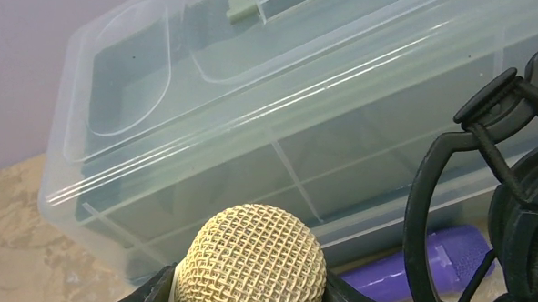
1. Once the image is turned upside down by a half-turn rotation, is the cream microphone located at (x=248, y=280) on the right or left of the purple microphone located at (x=458, y=247)?
right
2. In a depth image where larger numbers mean farther from the camera, which would have the larger value, the purple microphone located at (x=458, y=247) or the cream microphone located at (x=248, y=280)?
the purple microphone
3. Suppose a check flags an error unless the purple microphone located at (x=458, y=247) sits right of the gripper from the camera's view. Would the check pass?
yes
4. To fix the centring error on the round-based black mic holder located at (x=513, y=100), should the camera be rotated left or right?
right
5. If a curtain were drawn across the photo starting from the left edge, would the round-based black mic holder located at (x=513, y=100) be hidden before the centre is?
no
